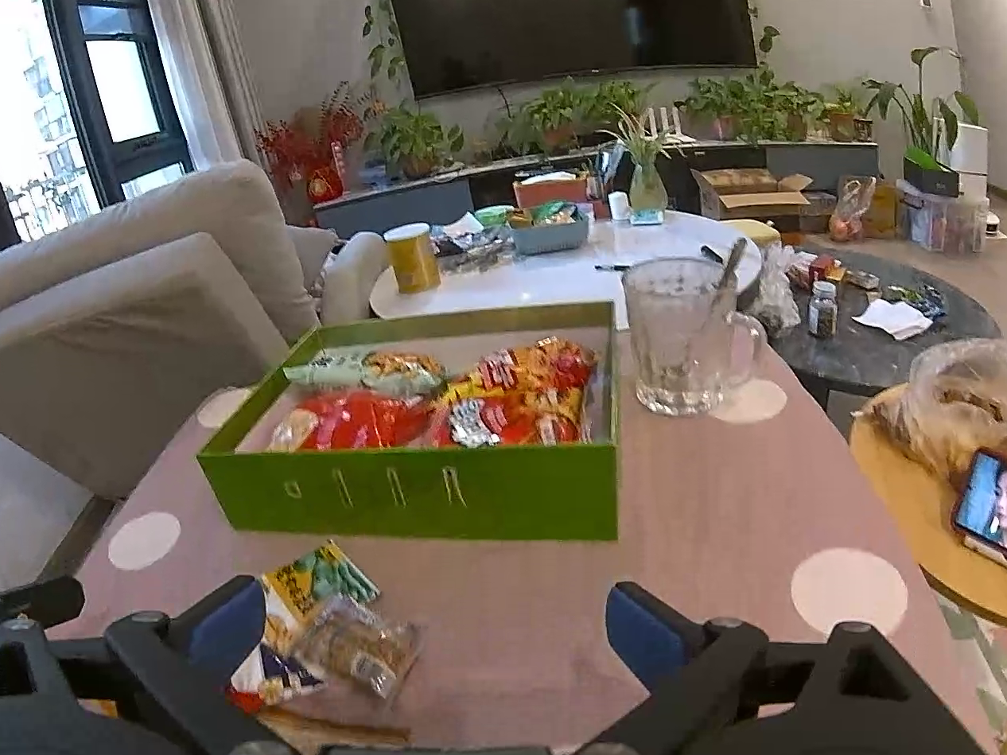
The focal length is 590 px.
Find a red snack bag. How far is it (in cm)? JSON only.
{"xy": [351, 420], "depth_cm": 41.5}
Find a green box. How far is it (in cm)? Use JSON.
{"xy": [541, 492], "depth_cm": 32.6}
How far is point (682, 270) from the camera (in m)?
0.418
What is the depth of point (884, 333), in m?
0.782
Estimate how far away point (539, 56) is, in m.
2.126
